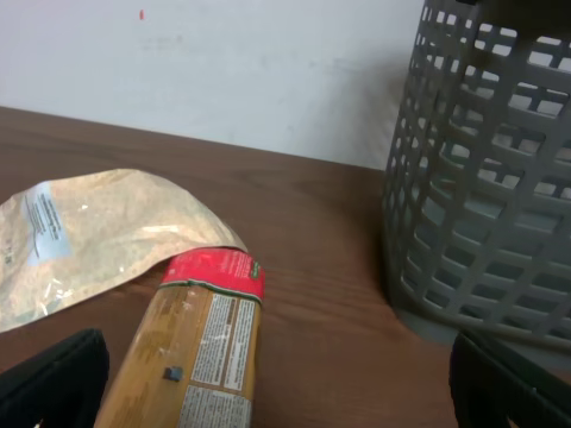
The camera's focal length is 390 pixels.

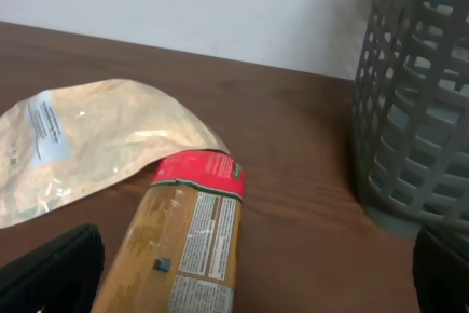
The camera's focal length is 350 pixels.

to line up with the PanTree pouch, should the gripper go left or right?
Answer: Left
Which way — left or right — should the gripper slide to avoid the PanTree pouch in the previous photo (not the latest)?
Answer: Right
